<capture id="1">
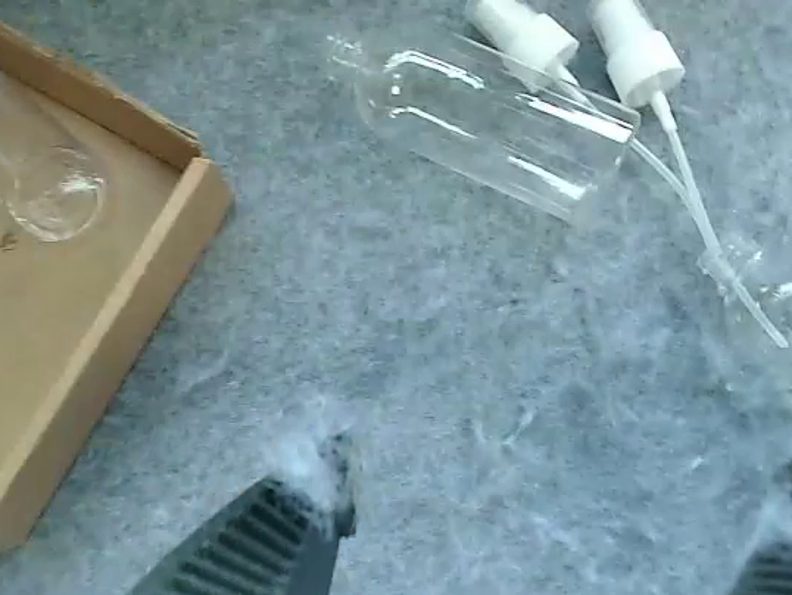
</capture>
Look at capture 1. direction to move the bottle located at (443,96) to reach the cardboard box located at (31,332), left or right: left
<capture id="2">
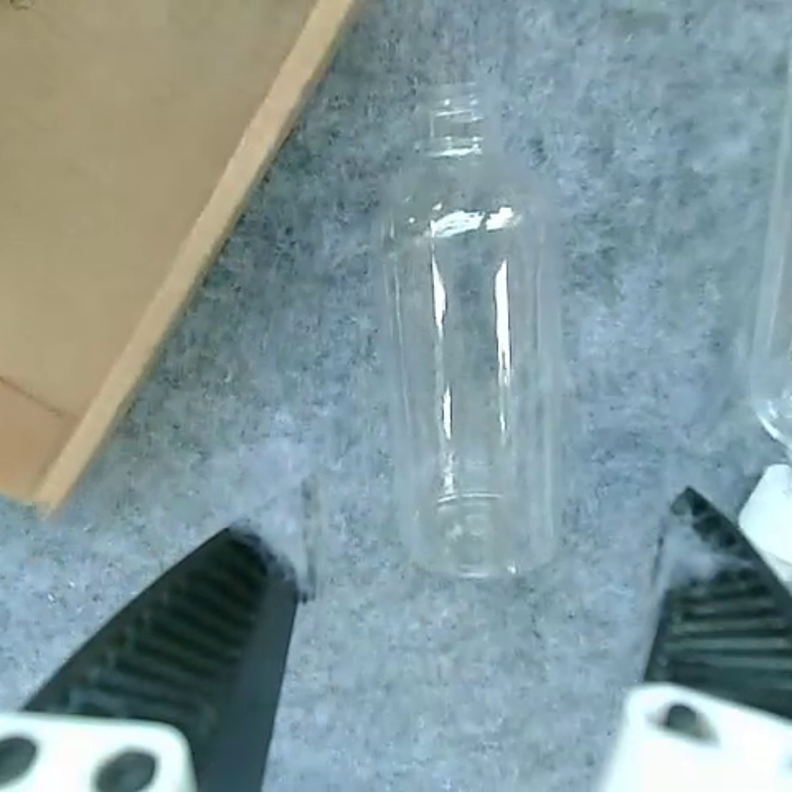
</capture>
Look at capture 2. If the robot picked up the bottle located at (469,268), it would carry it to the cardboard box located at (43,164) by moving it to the left in the frame.
